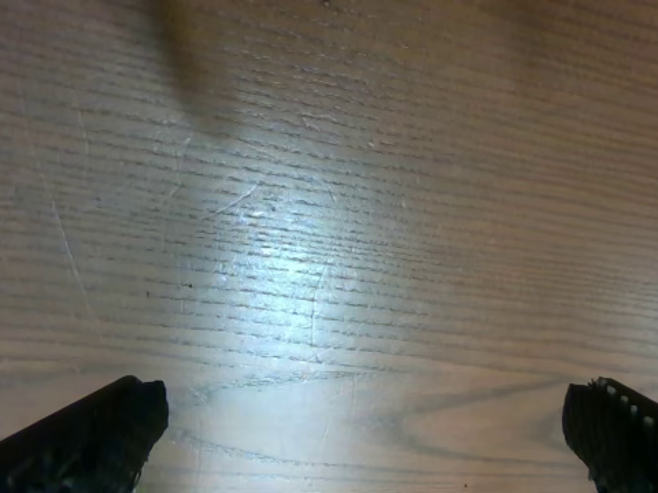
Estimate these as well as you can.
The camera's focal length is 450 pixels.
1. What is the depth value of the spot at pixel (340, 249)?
17.0 cm
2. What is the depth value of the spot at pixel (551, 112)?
14.7 cm
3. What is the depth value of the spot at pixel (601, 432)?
8.5 cm
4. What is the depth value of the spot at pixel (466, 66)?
13.7 cm
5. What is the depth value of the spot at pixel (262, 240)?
16.5 cm
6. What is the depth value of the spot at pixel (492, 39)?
13.3 cm
